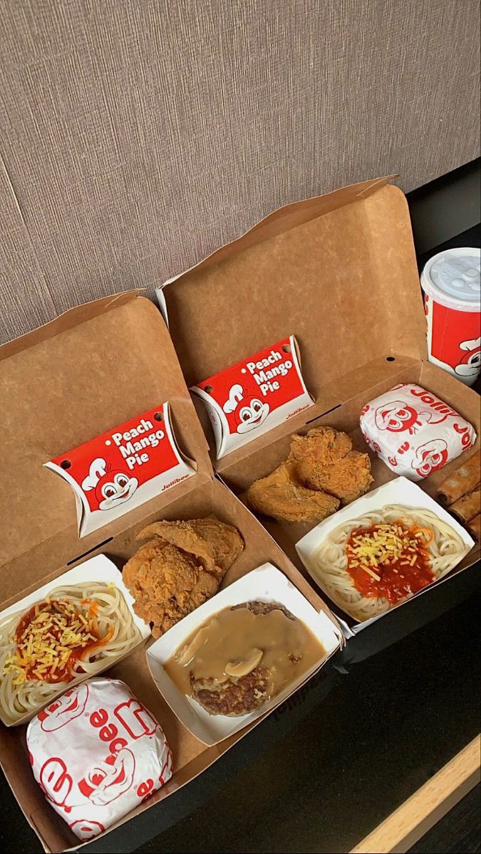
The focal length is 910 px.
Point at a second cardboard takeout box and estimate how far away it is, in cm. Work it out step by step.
Pixel: (328, 321)
Opposite edges: (298, 563), (308, 201)
Apparent size = √((308 − 298)² + (563 − 201)²) = 362 px
Actual size ≈ 30.6 cm
Distance = focal length × actual size ÷ apparent size = 910 × 30.6 ÷ 362 = 76.9 cm
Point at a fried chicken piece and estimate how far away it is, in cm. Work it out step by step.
Pixel: (179, 568)
Opposite edges: (135, 611), (229, 525)
Apparent size = √((229 − 135)² + (611 − 525)²) = 127 px
Actual size ≈ 9.5 cm
Distance = focal length × actual size ÷ apparent size = 910 × 9.5 ÷ 127 = 68.1 cm
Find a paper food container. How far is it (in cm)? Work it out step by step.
Pixel: (228, 598)
Opposite edges: (171, 707), (298, 591)
Apparent size = √((298 − 171)² + (707 − 591)²) = 172 px
Actual size ≈ 12.3 cm
Distance = focal length × actual size ÷ apparent size = 910 × 12.3 ÷ 172 = 65.1 cm
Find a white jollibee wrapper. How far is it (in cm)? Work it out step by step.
Pixel: (97, 755)
Opposite edges: (95, 835), (100, 679)
Apparent size = √((100 − 95)² + (835 − 679)²) = 156 px
Actual size ≈ 9.9 cm
Distance = focal length × actual size ÷ apparent size = 910 × 9.9 ÷ 156 = 57.8 cm
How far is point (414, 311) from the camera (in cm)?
79.3
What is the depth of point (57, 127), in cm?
59.3
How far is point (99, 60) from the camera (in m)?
0.586
